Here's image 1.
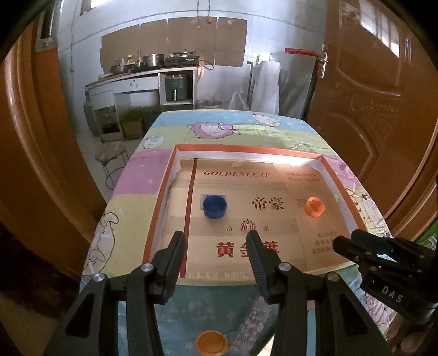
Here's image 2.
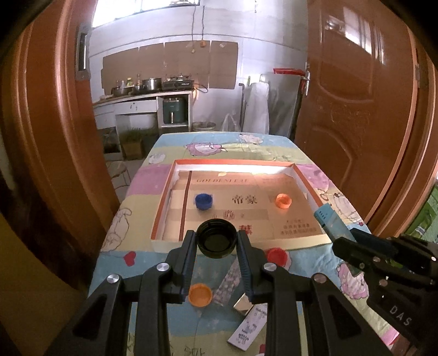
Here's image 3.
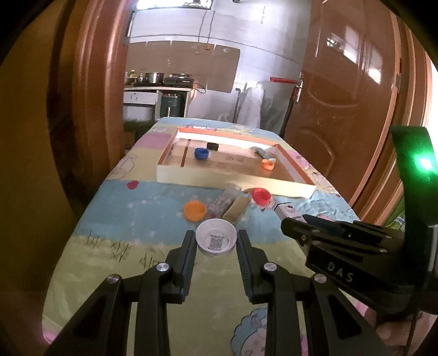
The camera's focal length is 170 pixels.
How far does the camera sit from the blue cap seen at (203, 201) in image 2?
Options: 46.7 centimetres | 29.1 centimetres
29.1 centimetres

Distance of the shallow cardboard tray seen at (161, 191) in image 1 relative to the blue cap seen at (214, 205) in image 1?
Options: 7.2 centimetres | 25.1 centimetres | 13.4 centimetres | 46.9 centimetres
7.2 centimetres

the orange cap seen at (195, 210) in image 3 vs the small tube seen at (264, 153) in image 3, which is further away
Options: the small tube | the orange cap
the small tube

